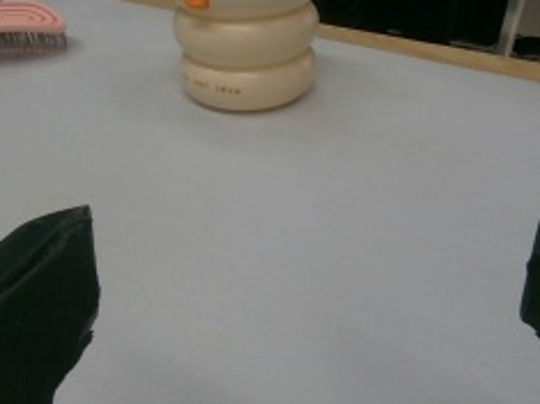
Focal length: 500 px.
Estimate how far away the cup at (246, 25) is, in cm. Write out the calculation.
Real size ~ 9.7 cm
Endpoints: (173, 25), (318, 25)
Size in the image = 318 - 173 = 145 px
Depth = focal length * real size / size in the image = 500 * 9.7 / 145 = 33.4 cm
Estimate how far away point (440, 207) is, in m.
0.259
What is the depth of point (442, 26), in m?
1.701
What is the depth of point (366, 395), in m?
0.176
